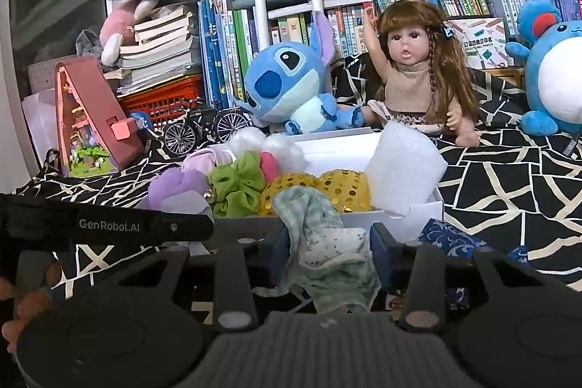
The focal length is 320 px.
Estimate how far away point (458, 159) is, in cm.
39.3
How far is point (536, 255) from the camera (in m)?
0.20
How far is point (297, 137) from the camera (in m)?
0.47
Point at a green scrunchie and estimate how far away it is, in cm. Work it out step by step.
Position in the image: (236, 183)
Endpoints: (211, 190), (264, 180)
Apparent size = √((264 - 211)² + (190 - 180)²) = 54 px
Physical size ≈ 5.8 cm
Depth = focal length · physical size / apparent size = 320 · 5.8 / 54 = 34.4 cm
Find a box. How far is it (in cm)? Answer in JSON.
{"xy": [483, 35], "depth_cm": 52.7}
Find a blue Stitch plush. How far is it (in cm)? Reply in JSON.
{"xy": [286, 76], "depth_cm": 48.4}
